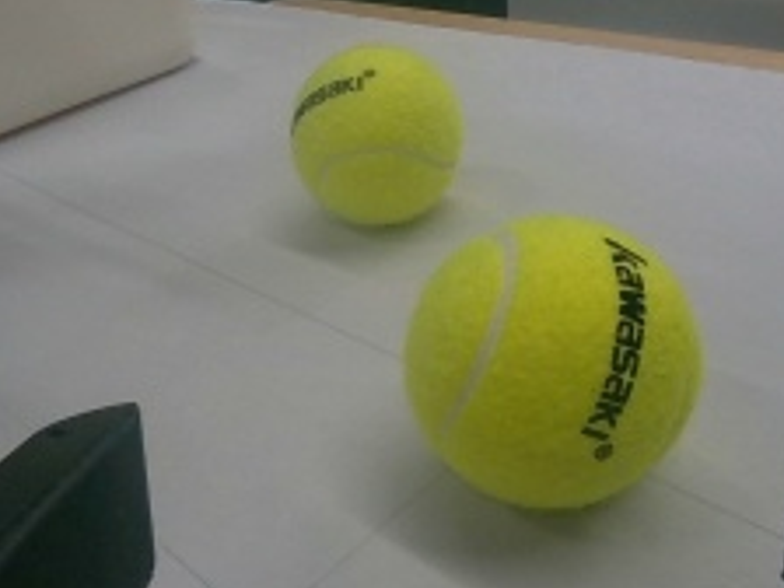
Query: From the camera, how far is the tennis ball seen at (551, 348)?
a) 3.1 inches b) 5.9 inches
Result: b
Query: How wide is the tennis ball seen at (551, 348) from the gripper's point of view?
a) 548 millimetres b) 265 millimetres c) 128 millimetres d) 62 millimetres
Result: d
